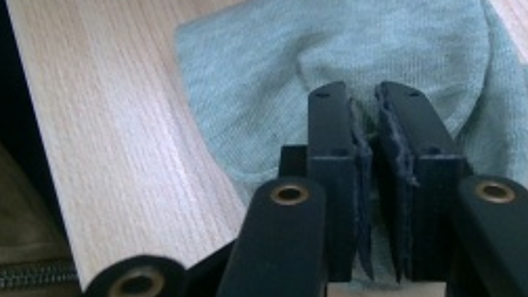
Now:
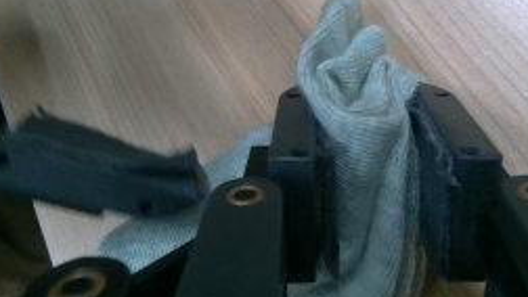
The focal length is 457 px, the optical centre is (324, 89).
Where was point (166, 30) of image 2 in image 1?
out of view
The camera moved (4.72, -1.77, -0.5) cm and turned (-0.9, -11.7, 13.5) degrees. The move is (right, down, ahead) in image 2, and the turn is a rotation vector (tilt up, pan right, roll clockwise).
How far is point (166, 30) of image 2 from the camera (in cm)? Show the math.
Match in image 1: out of view, so can't triangulate
Estimated depth ≈ 15.9 cm
